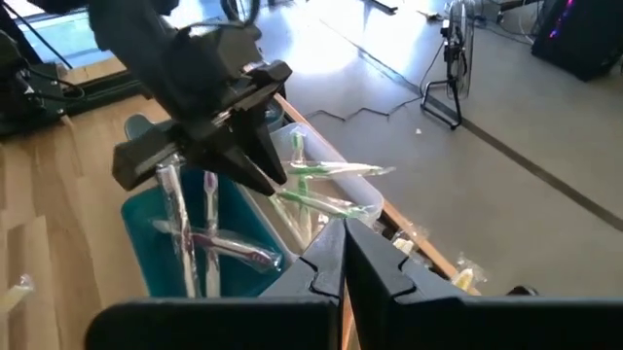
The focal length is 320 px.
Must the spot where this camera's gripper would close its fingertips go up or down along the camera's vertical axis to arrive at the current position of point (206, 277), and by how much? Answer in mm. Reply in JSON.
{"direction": "down", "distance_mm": 94}

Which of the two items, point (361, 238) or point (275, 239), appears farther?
point (275, 239)

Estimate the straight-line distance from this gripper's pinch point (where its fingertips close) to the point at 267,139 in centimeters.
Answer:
19.7

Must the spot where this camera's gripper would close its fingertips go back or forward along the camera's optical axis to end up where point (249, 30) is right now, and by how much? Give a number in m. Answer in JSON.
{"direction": "forward", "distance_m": 0.129}

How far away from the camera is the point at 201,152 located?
266 millimetres

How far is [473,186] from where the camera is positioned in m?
1.545

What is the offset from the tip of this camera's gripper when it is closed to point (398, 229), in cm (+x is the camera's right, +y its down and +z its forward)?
(9.0, 5.0, 28.1)

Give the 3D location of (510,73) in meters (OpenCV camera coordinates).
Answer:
(1.367, -0.721, 2.211)

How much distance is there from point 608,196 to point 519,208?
463mm

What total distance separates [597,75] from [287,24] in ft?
7.721

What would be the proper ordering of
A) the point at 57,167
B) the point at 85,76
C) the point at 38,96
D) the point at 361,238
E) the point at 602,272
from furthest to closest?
the point at 602,272
the point at 85,76
the point at 38,96
the point at 57,167
the point at 361,238

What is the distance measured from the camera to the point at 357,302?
0.085m

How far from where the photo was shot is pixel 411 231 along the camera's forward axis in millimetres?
391

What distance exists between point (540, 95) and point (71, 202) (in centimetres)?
247.1

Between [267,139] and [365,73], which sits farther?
[365,73]

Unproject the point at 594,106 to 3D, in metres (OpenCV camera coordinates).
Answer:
(1.732, -0.430, 1.951)

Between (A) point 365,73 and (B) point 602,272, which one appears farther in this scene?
(A) point 365,73

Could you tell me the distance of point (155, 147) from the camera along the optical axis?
231 millimetres

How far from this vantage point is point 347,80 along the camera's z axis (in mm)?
2175

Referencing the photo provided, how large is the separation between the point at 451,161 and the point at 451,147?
0.372 feet

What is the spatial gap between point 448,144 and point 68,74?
1.657 m

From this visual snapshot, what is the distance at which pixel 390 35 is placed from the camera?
2.603 metres

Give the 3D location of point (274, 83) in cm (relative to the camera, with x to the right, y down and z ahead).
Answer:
(-4.2, -8.9, 30.6)

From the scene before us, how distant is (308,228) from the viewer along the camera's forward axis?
1.267 feet

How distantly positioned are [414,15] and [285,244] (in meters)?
3.083

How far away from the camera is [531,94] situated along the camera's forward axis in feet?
6.705

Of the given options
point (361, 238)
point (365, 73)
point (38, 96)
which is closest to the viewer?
point (361, 238)
